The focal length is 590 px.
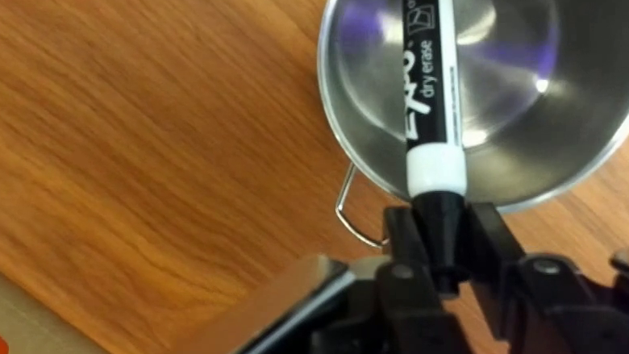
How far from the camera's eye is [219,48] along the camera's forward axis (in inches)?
9.44

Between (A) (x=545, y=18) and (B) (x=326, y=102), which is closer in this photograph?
(B) (x=326, y=102)

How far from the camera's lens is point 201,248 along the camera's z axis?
26.5 cm

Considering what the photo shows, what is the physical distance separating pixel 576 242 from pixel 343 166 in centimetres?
11.1

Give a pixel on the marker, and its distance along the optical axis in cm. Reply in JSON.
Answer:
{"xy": [431, 64], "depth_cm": 17.9}

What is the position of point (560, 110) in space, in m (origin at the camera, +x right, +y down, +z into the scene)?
(0.087, -0.024, 0.206)

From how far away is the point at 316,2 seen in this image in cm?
23.3

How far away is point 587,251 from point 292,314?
0.641ft

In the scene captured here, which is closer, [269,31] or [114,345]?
[269,31]

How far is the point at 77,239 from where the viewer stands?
265 millimetres

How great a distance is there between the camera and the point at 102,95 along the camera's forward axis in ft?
0.809

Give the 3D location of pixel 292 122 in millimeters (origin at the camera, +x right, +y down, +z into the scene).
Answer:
(-9, -23, 247)

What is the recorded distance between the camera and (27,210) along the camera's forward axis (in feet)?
0.859

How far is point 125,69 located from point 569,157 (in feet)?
0.564

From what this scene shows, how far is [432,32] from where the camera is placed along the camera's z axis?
182 mm

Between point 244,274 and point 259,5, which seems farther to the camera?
point 244,274

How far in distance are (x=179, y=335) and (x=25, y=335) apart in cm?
6.4

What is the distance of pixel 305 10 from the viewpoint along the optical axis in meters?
0.234
